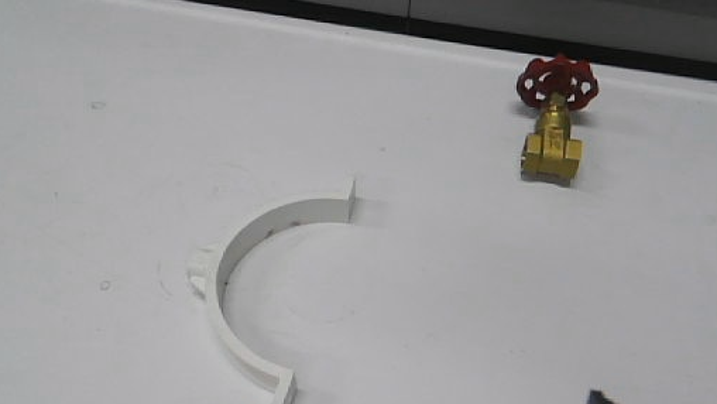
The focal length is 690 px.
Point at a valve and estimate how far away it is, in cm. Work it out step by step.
Location: (558, 86)
Endpoints: (544, 174), (562, 55)
Apparent size = √((562 - 544)² + (174 - 55)²) = 120 px
True size ≈ 7.4 cm
Depth = focal length · true size / apparent size = 690 · 7.4 / 120 = 42.5 cm
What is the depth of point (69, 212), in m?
0.398
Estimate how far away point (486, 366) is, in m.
0.366
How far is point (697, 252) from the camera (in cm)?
42.2
